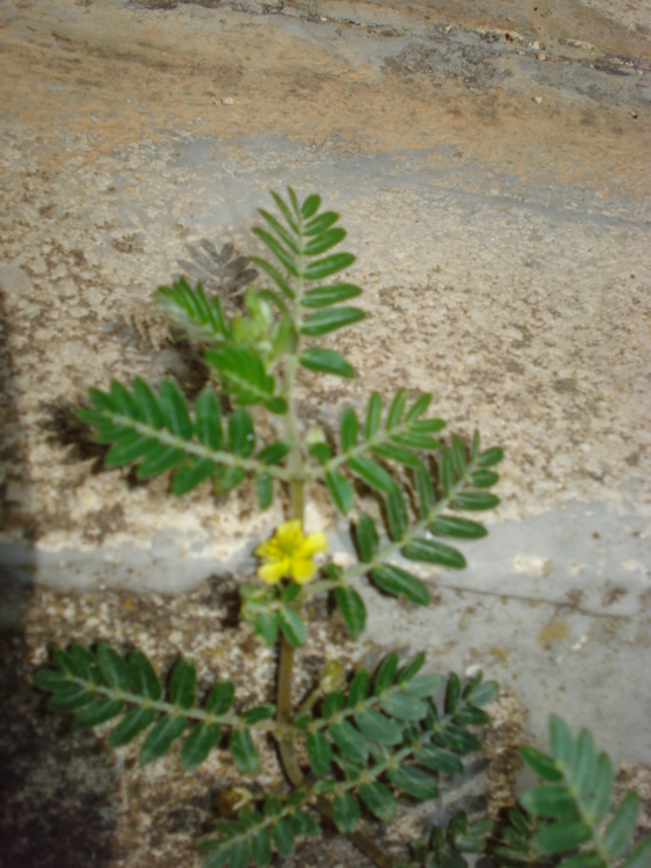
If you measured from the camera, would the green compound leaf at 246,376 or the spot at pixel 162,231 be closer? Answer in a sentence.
That's the green compound leaf at 246,376.

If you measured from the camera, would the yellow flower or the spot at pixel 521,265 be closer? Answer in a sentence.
That's the yellow flower.

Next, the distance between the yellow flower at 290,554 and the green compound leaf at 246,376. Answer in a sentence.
I get 30 millimetres.

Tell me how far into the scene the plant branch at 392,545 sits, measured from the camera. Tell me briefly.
Estimated at 207 millimetres.

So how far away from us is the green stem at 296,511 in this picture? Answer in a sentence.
Its depth is about 202 millimetres.

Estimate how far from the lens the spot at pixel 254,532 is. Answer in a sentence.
I'd estimate 219 millimetres.

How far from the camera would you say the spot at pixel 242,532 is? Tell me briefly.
About 219 millimetres.

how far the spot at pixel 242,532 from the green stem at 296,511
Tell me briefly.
20 millimetres or so.

